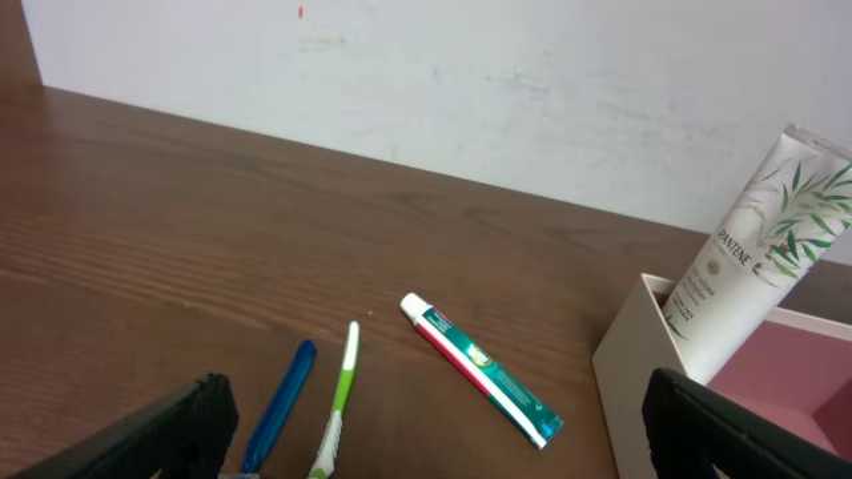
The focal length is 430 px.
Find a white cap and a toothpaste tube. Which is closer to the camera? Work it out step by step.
White cap: at (413, 305), depth: about 34.2 cm
Toothpaste tube: at (530, 414), depth: about 28.6 cm
Comparison: 28.6 < 34.2
Closer to the camera: toothpaste tube
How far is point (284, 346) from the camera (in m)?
0.30
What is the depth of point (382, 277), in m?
0.39
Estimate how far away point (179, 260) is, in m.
0.36
